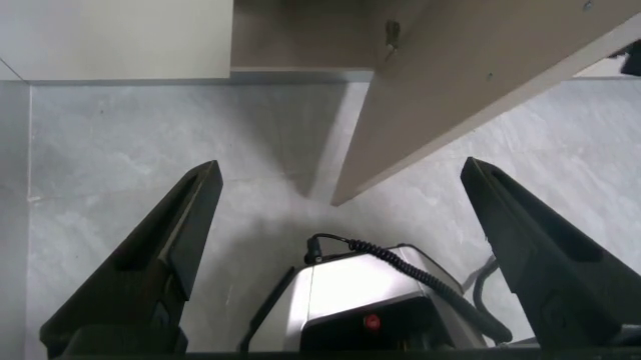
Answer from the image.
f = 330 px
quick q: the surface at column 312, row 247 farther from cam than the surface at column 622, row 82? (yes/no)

No

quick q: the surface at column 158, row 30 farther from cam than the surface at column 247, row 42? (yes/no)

No

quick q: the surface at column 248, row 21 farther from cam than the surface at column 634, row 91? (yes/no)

No

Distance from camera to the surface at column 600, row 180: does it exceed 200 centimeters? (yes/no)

No

